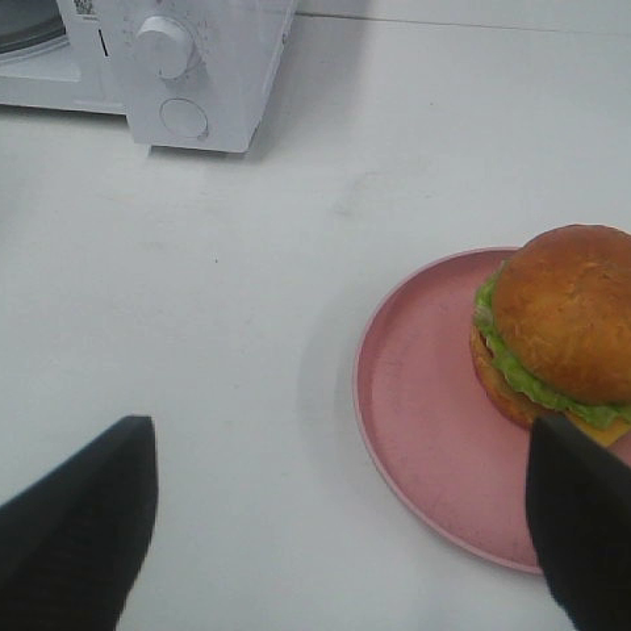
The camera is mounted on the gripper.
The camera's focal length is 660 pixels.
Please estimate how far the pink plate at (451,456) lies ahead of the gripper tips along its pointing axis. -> Close to 204 millimetres.
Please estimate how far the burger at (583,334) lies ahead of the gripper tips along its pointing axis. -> Close to 172 millimetres.
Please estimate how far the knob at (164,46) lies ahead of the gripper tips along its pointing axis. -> Close to 363 millimetres.
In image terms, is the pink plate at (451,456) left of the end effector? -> no
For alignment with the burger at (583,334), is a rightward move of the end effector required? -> yes
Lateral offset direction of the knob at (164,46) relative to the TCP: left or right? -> That's left.
